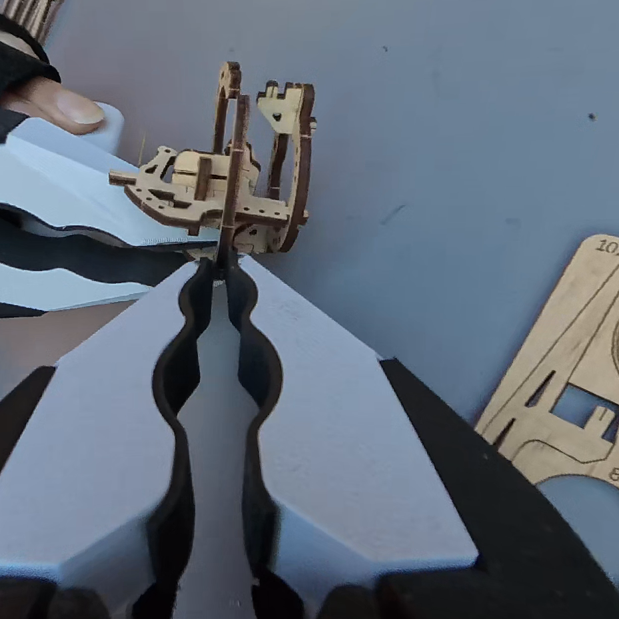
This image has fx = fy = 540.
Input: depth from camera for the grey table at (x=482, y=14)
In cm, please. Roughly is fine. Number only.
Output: 17
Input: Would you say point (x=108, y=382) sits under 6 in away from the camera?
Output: Yep.
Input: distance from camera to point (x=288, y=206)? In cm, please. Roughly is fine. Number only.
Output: 13
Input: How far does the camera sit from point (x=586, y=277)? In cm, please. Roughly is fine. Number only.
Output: 13
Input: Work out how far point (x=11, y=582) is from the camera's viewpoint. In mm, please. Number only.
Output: 58
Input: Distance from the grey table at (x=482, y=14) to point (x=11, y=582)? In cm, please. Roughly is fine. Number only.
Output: 19
